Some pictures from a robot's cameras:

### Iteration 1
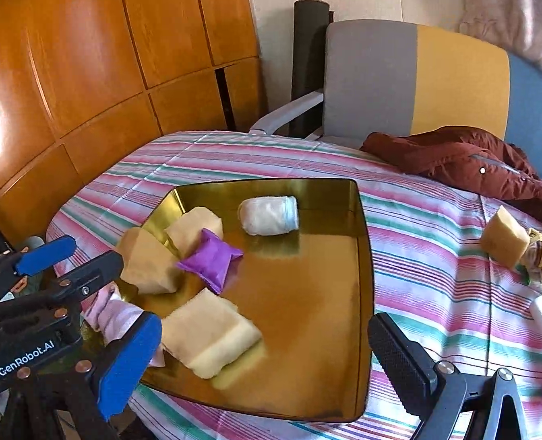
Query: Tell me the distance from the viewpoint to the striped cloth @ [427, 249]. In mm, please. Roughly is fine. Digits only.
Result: 268
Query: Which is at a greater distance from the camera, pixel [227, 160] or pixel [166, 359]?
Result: pixel [227, 160]
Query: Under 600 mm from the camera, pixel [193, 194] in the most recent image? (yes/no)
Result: yes
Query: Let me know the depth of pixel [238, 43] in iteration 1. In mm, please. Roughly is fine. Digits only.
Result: 1078

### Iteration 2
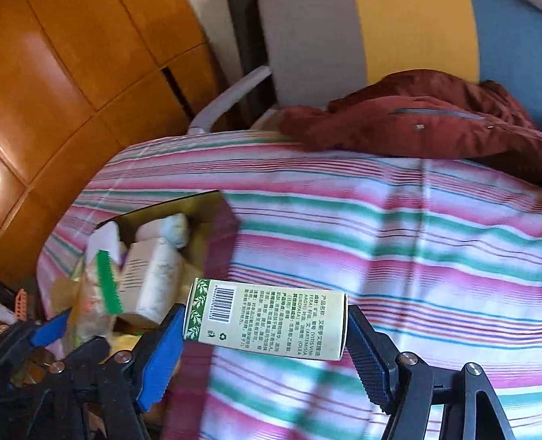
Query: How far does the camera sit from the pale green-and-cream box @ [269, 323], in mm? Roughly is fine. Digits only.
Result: 96
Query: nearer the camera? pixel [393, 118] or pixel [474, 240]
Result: pixel [474, 240]
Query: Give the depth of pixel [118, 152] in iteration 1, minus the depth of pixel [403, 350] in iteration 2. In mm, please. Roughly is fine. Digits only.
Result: 606
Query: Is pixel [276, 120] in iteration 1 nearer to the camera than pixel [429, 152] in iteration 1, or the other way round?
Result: pixel [429, 152] in iteration 1
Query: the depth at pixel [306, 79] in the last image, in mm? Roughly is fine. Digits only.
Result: 814
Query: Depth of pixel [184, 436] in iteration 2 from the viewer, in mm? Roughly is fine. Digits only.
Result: 138
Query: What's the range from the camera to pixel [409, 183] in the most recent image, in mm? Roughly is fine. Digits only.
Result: 275
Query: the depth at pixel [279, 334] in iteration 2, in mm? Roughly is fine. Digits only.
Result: 93
